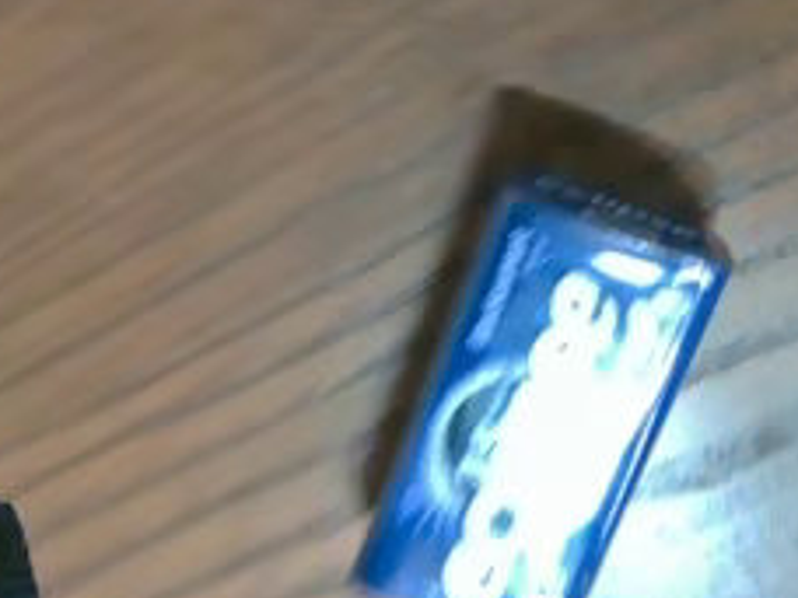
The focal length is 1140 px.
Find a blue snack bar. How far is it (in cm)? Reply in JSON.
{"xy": [593, 281], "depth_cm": 18.1}
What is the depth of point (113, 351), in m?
0.209
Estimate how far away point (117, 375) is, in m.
0.210
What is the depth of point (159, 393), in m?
0.211
